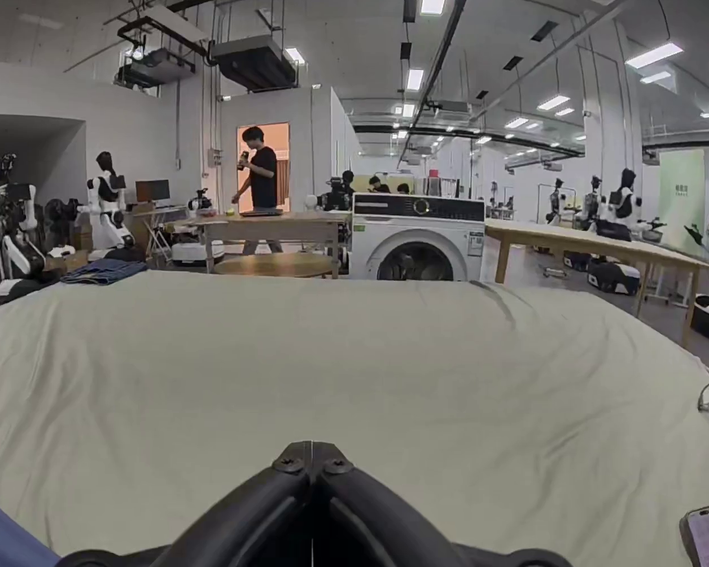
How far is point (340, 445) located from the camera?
1.020ft

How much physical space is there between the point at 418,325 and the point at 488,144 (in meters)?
8.145

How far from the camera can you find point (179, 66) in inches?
169.33

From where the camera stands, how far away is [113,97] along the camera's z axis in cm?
374.1

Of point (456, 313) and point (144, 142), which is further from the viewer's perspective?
point (144, 142)

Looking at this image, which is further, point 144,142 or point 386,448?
point 144,142

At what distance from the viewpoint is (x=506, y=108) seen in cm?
725.1

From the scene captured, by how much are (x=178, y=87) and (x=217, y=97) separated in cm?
86.1

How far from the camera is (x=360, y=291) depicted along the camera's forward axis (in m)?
0.882

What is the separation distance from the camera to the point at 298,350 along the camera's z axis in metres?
0.520

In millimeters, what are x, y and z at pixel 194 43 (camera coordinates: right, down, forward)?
(-2533, -4193, 4020)

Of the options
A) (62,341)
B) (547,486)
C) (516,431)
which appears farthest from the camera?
(62,341)

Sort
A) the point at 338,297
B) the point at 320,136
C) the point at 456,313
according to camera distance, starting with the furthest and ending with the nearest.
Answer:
the point at 320,136, the point at 338,297, the point at 456,313

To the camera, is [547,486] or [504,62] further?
[504,62]

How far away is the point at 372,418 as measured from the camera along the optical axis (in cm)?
36.0

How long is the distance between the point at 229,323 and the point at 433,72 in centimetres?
725.0

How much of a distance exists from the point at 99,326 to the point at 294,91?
6.542 metres

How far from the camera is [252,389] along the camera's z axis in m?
0.401

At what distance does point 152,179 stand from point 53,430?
616.4 cm

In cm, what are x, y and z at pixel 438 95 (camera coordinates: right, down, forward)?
(241.9, -514.9, 775.4)

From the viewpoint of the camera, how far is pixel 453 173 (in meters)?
7.534

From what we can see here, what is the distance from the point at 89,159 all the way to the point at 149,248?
1793mm

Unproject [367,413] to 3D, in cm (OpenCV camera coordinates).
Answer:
(1.9, 15.7, 36.8)
